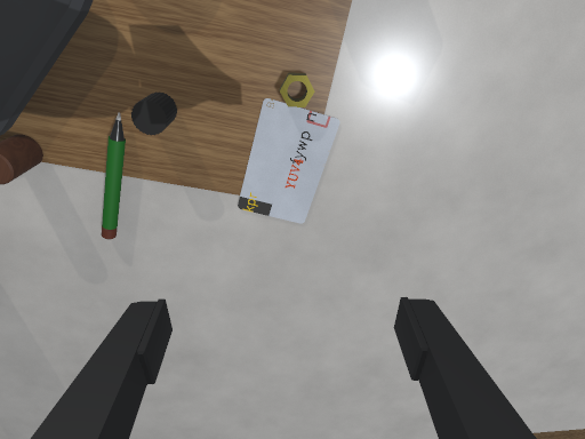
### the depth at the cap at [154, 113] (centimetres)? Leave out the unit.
21.6

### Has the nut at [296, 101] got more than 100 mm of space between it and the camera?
Yes.

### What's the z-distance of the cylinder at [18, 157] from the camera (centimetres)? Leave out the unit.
22.8

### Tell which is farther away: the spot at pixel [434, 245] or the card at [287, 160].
spot at pixel [434, 245]

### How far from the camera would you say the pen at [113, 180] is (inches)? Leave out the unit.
9.9

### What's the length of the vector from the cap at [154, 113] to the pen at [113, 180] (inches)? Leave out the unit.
2.6

